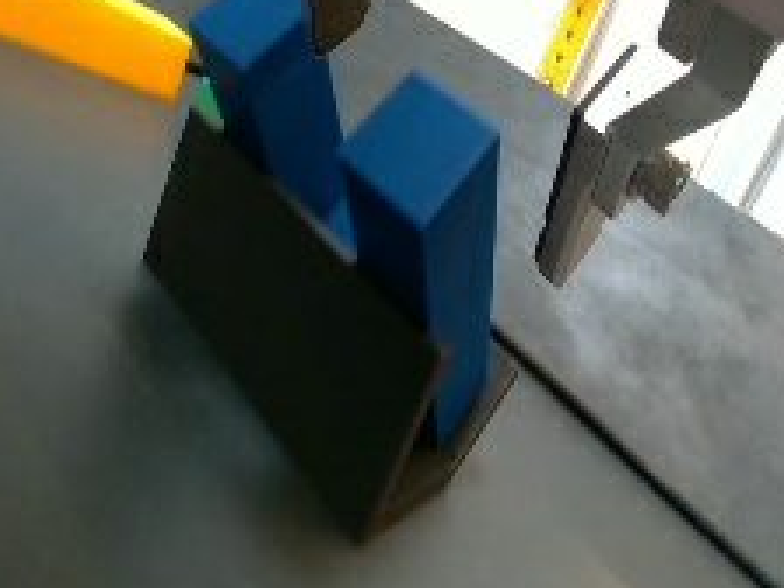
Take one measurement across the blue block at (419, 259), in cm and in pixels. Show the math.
True size ≈ 3.8 cm
Endpoints: (362, 259), (491, 259)
Size in pixels = 491 − 362 = 129 px
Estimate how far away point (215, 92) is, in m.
0.183
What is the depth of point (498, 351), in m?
0.220
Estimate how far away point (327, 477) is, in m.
0.159
